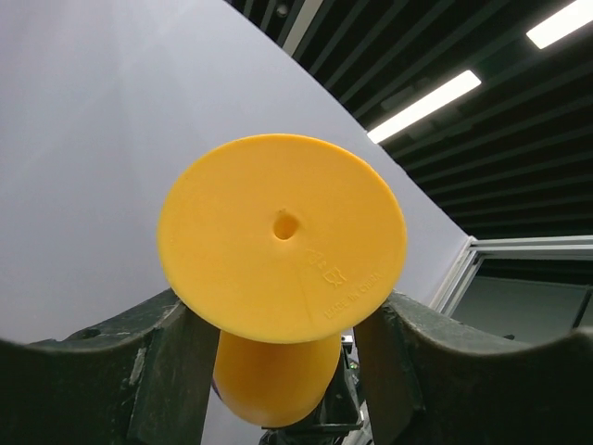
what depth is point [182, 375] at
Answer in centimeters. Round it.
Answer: I'd estimate 9 cm.
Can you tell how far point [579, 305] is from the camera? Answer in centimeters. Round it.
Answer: 285 cm.
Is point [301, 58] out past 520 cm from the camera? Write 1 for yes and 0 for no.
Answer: 0
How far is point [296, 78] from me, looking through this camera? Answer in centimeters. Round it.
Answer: I'd say 72 cm.
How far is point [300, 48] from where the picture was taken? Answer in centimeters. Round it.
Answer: Estimated at 261 cm.
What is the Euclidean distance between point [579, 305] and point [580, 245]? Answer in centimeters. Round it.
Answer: 290 cm or so.
